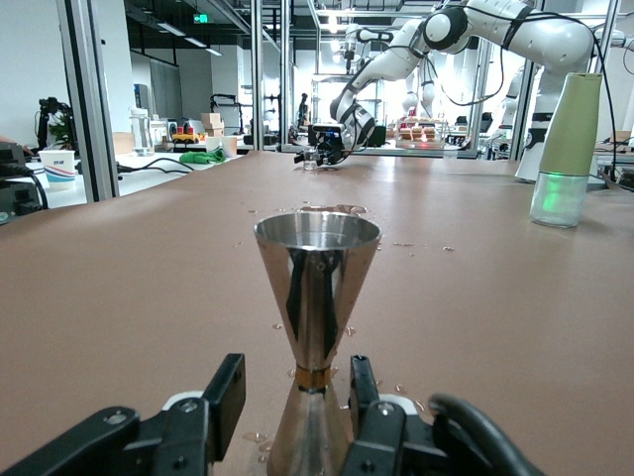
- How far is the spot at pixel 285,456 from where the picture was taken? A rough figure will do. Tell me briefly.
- Approximately 0.18 m.
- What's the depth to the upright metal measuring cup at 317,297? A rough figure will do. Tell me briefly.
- I'd say 0.14 m.
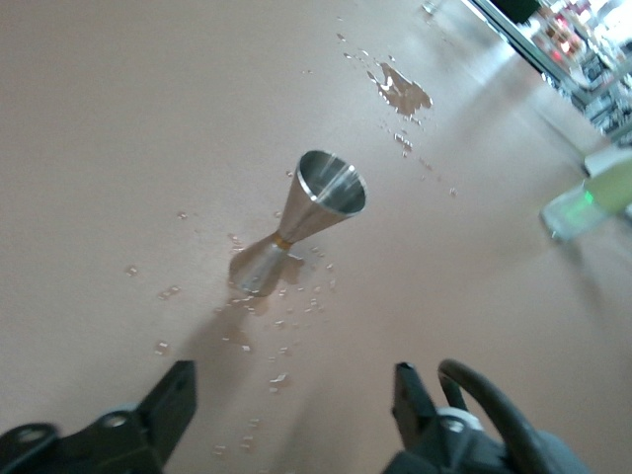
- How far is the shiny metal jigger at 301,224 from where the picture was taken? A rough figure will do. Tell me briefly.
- Approximately 0.24 m.
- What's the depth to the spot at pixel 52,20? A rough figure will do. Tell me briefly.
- I'd say 0.33 m.
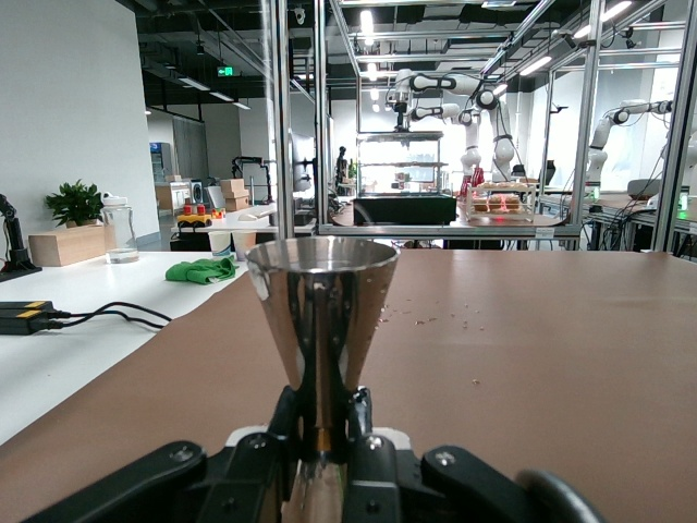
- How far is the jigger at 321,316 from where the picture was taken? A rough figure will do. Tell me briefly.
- Approximately 0.12 m.
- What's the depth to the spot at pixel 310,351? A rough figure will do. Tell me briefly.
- I'd say 0.13 m.
